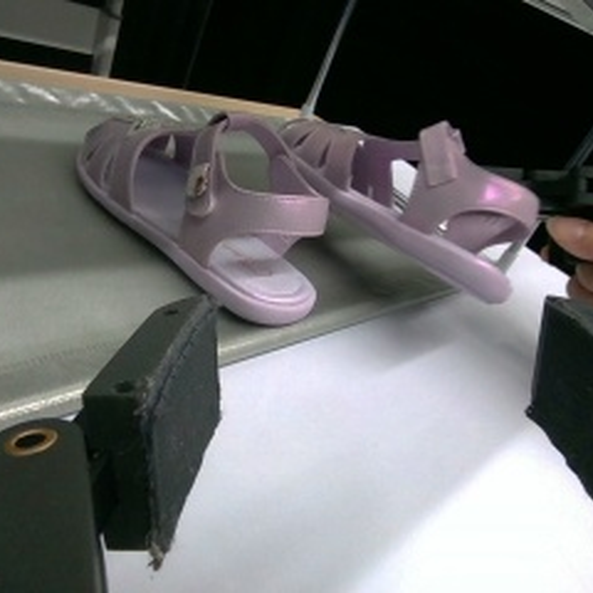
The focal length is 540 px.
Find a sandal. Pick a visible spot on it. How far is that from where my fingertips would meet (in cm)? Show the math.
Where the fingertips would meet: at (379, 327), depth ≈ 11.2 cm
Sandal: at (223, 228), depth ≈ 23.5 cm
Ahead = object depth - fingertip depth = 23.5 - 11.2 = 12.3 cm
Right of the fingertips ≈ -5.7 cm
Down from the fingertips ≈ -3.6 cm
Total distance = sqrt(ahead^2 + right^2 + down^2) = sqrt(12.3^2 + (-5.7)^2 + (-3.6)^2) = 14.0 cm
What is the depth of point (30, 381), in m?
0.178
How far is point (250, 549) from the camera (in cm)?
16.7
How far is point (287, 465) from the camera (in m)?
0.199
